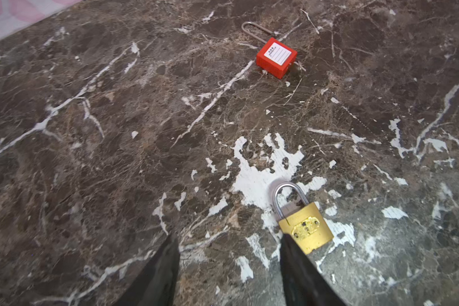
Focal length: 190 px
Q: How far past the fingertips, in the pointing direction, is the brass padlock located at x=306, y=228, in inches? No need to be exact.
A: 3 inches.
